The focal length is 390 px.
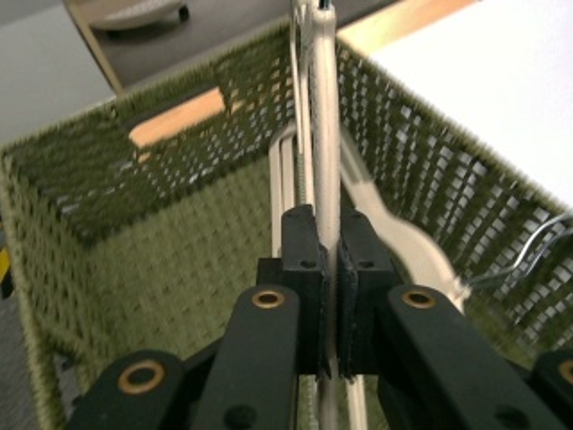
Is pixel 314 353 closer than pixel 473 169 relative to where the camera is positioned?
Yes

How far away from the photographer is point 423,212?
297mm

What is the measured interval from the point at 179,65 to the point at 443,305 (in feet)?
5.393

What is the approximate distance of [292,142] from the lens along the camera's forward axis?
0.386m

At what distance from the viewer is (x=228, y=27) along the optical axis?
164.8cm

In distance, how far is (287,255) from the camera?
0.084 metres

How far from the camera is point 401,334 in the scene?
0.067 m

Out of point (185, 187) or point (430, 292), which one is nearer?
point (430, 292)

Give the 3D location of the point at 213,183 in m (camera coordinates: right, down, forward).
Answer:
(-0.070, -0.030, 0.373)

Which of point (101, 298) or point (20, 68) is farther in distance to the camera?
point (20, 68)

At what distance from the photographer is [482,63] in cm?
44.2

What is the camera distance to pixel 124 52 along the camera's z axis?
162.6cm

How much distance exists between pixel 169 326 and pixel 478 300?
0.766 ft

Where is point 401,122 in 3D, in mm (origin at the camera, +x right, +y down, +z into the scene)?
(79, -63, 266)

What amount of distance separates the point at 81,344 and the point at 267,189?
7.82 inches

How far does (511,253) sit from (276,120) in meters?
0.234

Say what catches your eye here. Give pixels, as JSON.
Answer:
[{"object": "cream clothes hanger", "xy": [326, 135]}]

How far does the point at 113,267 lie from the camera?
0.333 m
